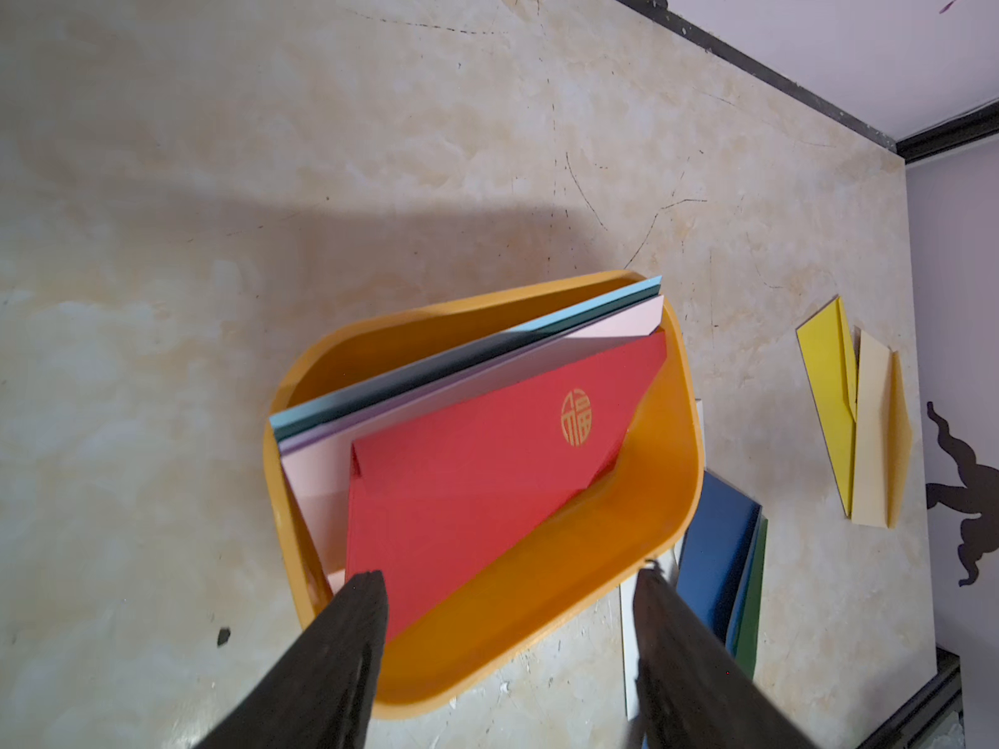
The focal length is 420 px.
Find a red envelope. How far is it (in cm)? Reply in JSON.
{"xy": [460, 479], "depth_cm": 18.7}
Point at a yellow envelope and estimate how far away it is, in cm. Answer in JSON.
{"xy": [826, 344], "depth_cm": 49.7}
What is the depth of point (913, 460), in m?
0.596
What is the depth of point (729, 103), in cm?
42.5
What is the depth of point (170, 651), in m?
0.192
